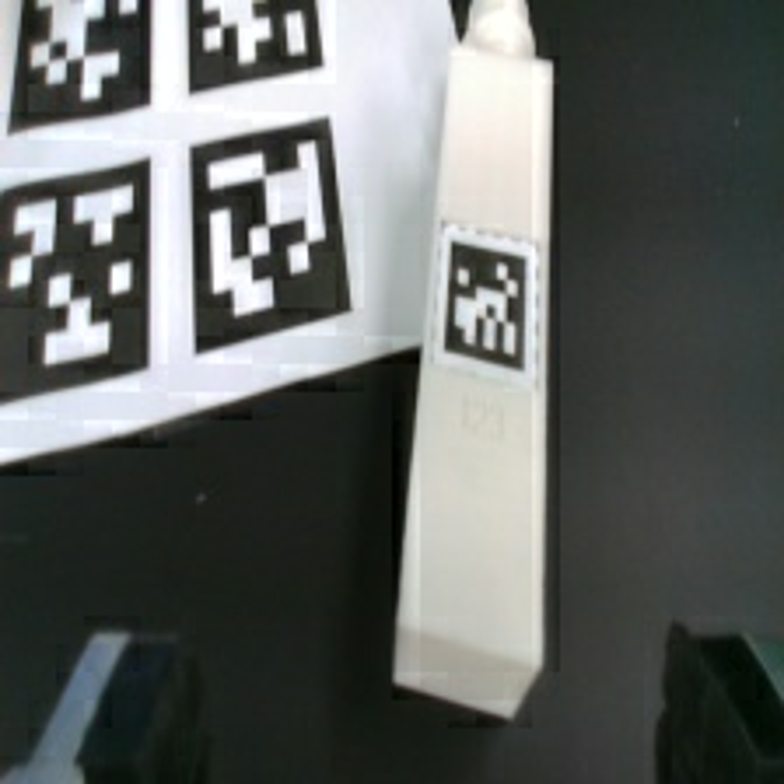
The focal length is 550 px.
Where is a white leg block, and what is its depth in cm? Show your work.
Position in the image: (481, 386)
Opposite edges: (421, 352), (546, 361)
Apparent span = √((546 - 421)² + (361 - 352)²) = 125 px
Physical span ≈ 3.1 cm
Distance from the camera = focal length × physical span / apparent span = 550 × 3.1 / 125 = 13.6 cm
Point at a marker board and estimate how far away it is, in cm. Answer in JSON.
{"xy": [176, 211], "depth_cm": 18.3}
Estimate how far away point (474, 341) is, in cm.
13.6
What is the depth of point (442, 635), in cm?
11.5
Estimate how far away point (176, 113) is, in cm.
19.5
